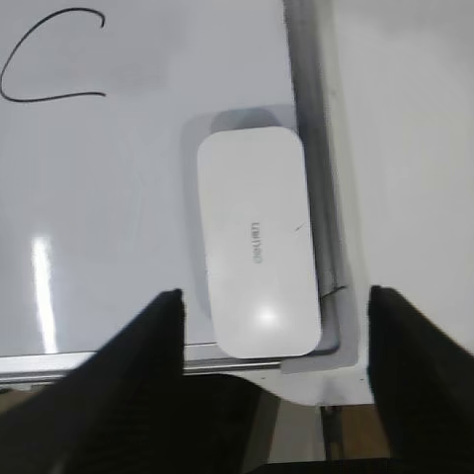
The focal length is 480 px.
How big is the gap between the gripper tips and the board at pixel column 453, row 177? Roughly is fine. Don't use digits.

Twenty-two centimetres

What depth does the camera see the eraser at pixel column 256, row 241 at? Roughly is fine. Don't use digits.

Twenty-seven centimetres

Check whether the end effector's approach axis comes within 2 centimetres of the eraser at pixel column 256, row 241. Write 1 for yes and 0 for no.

0

